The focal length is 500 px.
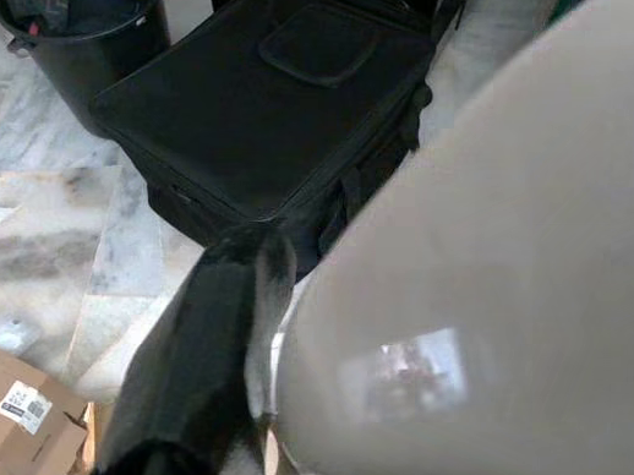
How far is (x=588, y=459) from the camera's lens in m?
0.07

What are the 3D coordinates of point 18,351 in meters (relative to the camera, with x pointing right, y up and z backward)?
(-0.479, -0.184, -0.778)

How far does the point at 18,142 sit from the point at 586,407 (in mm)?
1178

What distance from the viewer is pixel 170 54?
0.79m

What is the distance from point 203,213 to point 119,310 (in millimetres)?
264

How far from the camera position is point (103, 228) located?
91.3cm

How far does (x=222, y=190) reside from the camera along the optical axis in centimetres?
64.9

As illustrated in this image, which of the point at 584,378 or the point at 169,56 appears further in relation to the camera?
the point at 169,56

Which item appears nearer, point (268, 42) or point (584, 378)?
point (584, 378)

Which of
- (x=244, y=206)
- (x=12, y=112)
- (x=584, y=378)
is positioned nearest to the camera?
(x=584, y=378)

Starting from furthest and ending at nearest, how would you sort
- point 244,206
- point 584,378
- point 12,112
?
point 12,112 > point 244,206 > point 584,378

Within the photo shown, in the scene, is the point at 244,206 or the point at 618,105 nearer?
the point at 618,105

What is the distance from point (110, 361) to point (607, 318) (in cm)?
81.9

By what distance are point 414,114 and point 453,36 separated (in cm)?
40.3

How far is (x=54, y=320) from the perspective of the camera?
825mm

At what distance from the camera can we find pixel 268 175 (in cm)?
66.2

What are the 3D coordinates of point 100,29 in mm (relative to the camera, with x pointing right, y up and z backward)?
(-355, 341, -805)

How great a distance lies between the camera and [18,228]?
0.92 metres

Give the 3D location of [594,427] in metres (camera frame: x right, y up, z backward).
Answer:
(0.043, -0.030, -0.079)

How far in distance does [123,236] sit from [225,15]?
0.43m

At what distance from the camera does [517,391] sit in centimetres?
8.6

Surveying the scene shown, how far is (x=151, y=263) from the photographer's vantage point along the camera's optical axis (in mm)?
875

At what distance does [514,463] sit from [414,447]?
0.051 feet
